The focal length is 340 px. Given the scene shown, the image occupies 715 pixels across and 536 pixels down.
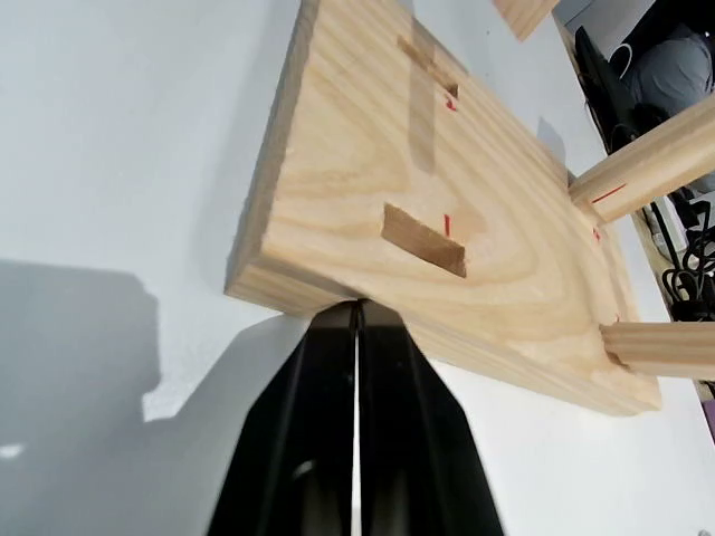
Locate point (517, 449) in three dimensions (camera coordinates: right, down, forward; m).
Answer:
(0.068, 0.068, 0.143)

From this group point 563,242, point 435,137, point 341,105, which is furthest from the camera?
point 563,242

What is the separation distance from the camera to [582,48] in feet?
1.730

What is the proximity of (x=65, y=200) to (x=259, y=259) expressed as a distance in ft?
0.152

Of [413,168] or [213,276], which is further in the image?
[413,168]

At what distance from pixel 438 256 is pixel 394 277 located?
1.27 inches

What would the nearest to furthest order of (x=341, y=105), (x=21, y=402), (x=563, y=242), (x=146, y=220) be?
(x=21, y=402)
(x=146, y=220)
(x=341, y=105)
(x=563, y=242)

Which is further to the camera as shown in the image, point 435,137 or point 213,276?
point 435,137

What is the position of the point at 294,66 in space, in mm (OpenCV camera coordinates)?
(-23, -80, 123)

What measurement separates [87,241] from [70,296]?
0.014 meters

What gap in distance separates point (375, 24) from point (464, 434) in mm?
159

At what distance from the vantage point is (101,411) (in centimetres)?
7.1

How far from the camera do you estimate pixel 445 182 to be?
133 mm

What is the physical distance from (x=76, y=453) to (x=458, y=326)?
100 millimetres

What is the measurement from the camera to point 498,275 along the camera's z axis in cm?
13.1

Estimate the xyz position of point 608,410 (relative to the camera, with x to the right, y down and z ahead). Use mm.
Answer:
(140, 68, 189)

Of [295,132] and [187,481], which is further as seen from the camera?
[295,132]

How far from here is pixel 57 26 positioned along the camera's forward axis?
0.296 feet

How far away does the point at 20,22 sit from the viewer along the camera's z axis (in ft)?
0.277

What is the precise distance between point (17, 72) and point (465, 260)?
137 mm

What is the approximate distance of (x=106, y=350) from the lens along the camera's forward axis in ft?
0.246

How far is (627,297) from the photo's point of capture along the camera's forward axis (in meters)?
0.209

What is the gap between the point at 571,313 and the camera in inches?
6.12
